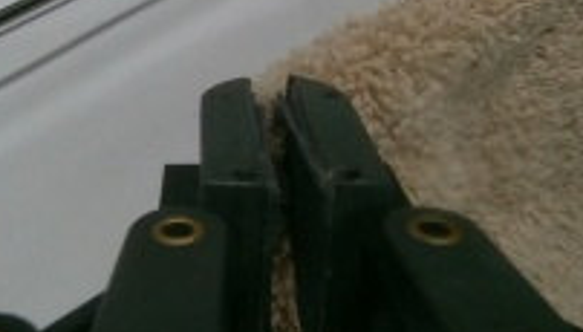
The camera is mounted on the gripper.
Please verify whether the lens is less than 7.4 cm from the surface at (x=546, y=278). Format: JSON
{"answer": false}
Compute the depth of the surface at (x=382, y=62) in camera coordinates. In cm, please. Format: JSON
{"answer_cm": 12.1}
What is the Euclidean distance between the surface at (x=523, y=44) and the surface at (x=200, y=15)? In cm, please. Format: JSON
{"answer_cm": 14.0}
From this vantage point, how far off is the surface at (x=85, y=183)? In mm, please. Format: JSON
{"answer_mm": 197}
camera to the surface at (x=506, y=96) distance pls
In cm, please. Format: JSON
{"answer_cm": 14.2}
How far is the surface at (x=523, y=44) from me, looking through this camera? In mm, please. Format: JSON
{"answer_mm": 140}
